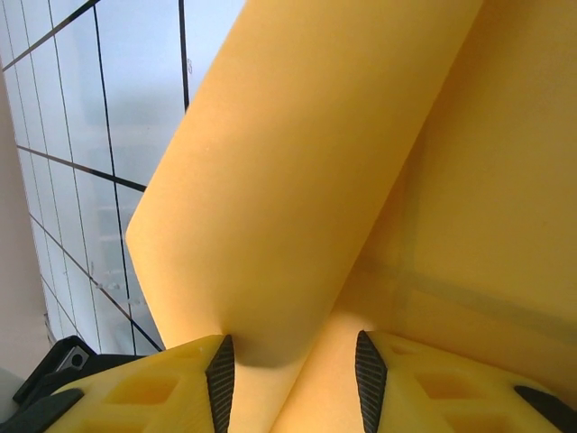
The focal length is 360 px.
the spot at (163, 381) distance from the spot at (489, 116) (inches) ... 3.2
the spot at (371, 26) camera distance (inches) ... 2.7
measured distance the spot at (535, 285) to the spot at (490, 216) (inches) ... 0.6
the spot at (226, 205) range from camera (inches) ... 3.6
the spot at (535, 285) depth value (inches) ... 2.6
